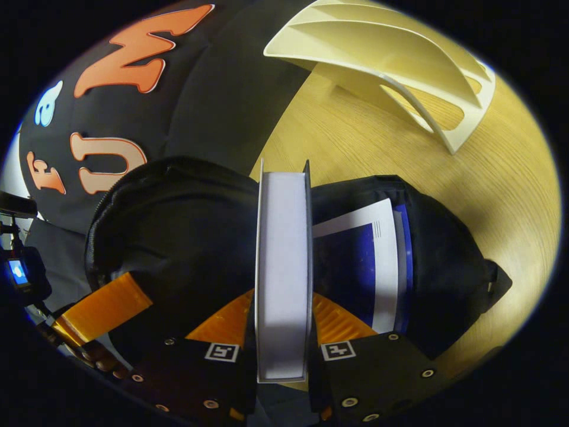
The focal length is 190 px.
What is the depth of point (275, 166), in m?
0.50
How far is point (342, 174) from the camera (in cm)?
27.5
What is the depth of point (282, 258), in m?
0.12
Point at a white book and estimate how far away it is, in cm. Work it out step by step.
Position in the image: (283, 229)
Edges: (256, 272), (311, 272)
Apparent size = 311 − 256 = 55 px
Physical size ≈ 3.7 cm
Distance = focal length × physical size / apparent size = 190 × 3.7 / 55 = 12.8 cm
